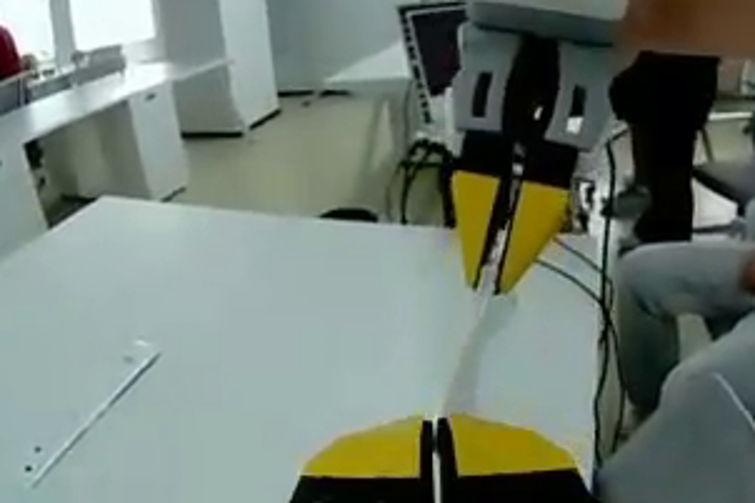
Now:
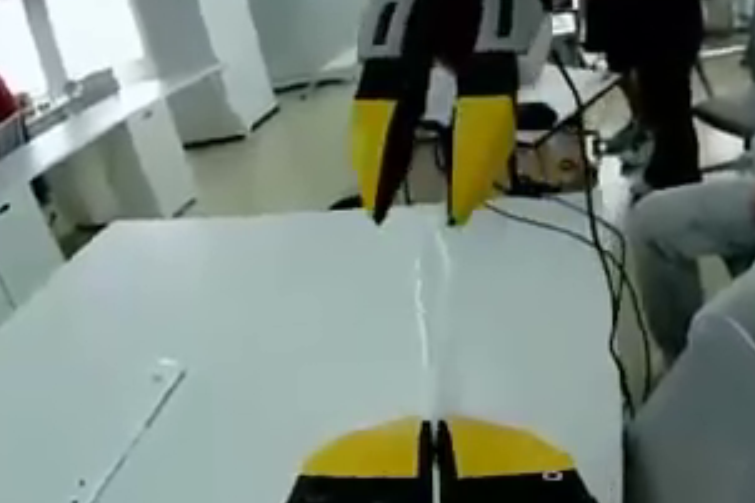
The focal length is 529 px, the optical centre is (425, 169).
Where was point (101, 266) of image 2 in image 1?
[85, 238]
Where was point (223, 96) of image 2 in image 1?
[228, 91]
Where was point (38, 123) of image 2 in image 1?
[40, 88]
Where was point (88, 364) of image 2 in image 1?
[62, 333]
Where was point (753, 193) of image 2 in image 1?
[742, 260]
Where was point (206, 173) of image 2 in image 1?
[200, 164]
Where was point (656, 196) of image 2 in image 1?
[645, 250]
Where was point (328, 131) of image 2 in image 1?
[331, 142]
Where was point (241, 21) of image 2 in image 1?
[256, 19]
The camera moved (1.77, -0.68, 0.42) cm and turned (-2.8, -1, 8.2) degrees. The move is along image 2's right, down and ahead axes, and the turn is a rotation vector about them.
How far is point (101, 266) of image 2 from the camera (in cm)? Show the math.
Match in image 1: (85, 238)
Lens distortion: too large to triangulate
Depth by eye ≈ 101.4 cm
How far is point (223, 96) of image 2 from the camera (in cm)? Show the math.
Match in image 1: (228, 91)
Lens distortion: too large to triangulate
Depth by eye ≈ 434.3 cm
